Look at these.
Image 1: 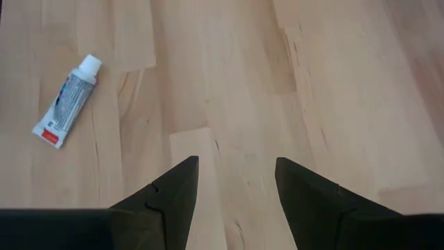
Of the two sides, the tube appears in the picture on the left.
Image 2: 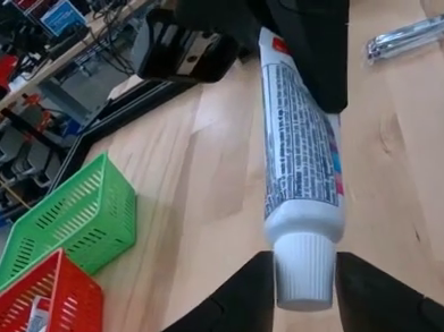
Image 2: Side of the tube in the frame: right.
